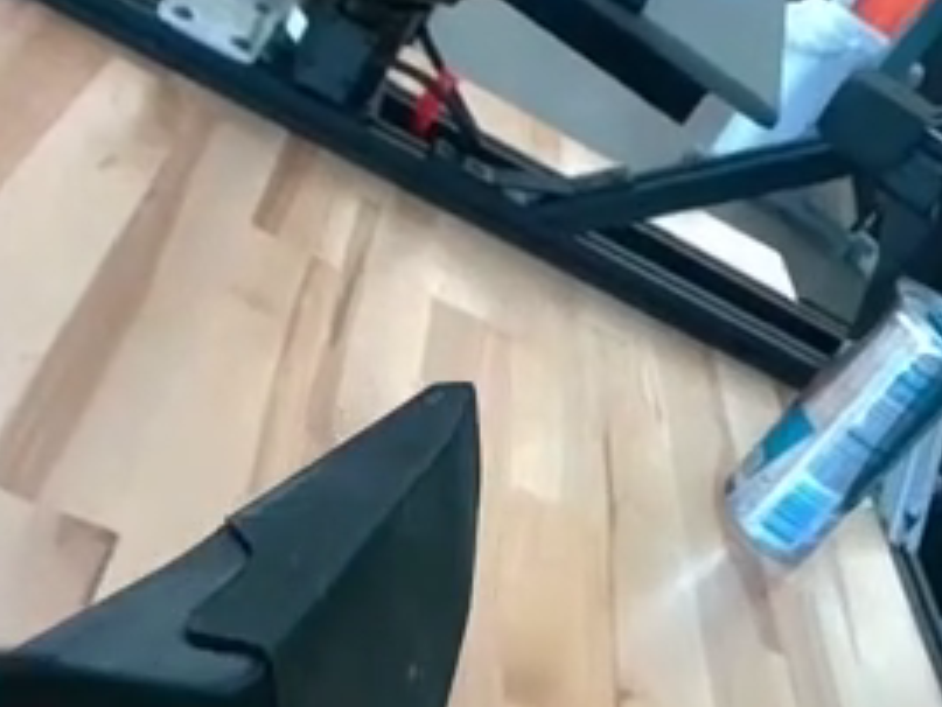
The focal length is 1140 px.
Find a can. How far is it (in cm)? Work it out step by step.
Position in the image: (894, 379)
Edge pixels: (810, 382), (895, 461)
Size in the image = √((895 − 810)² + (461 − 382)²) = 116 px
Real size ≈ 5.0 cm
Distance = focal length × real size / size in the image = 1140 × 5.0 / 116 = 49.1 cm
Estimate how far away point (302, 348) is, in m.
0.448
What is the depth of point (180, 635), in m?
0.061
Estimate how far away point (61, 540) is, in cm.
31.9
